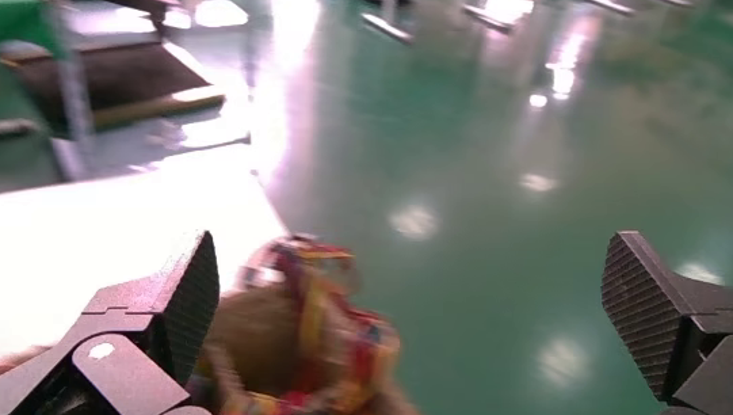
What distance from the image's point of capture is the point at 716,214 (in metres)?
2.612

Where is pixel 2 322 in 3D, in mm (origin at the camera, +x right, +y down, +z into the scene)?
(-485, 153, 784)

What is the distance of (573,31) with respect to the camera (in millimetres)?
4667

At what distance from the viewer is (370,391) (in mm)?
406

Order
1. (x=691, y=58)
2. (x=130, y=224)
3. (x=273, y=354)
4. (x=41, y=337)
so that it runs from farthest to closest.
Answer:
(x=691, y=58), (x=130, y=224), (x=41, y=337), (x=273, y=354)

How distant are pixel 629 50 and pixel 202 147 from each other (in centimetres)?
373.7

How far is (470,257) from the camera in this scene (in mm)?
2177

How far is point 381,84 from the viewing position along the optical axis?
3.456 metres

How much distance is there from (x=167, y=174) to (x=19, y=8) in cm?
56.4

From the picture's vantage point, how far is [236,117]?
1.917 metres

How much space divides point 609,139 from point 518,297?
60.22 inches

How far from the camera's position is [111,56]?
6.646ft

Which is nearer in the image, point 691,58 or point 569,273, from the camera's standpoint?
point 569,273

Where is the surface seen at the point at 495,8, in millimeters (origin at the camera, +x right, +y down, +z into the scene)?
(1084, -1671, 4969)

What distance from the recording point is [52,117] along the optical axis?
69.40 inches

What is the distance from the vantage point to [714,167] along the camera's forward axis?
297.8cm

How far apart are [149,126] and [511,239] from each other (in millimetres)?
1373

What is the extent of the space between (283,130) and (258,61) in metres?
0.856

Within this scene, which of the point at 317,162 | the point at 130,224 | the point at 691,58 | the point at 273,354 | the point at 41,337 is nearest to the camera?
the point at 273,354

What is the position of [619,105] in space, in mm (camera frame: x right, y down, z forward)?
(1521, -614, 3529)

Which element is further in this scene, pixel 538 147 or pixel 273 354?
pixel 538 147

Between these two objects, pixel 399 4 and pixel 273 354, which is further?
pixel 399 4

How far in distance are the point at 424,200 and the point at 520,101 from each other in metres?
1.310
